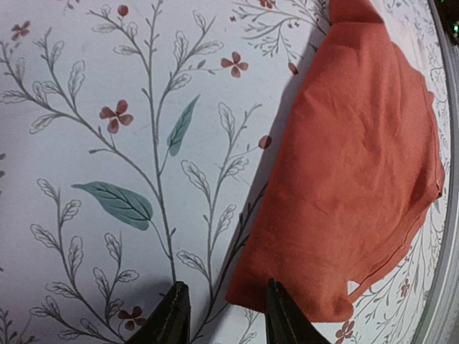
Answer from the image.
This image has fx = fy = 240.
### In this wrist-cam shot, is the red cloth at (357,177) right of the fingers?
Yes.

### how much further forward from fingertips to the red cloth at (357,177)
5.4 centimetres.

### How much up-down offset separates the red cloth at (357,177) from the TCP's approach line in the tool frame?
Up by 2.6 centimetres.

